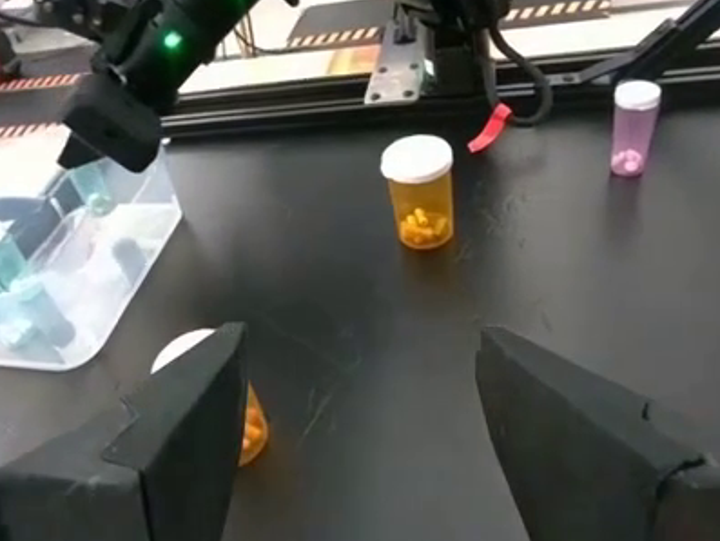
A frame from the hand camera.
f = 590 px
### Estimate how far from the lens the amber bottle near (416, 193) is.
0.376 m

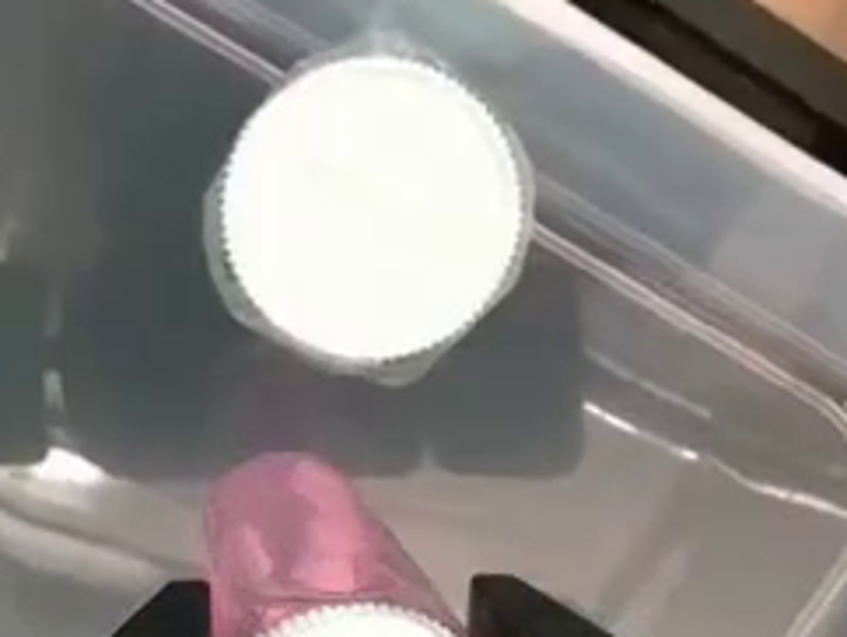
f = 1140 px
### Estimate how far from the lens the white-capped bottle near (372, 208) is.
0.094 m

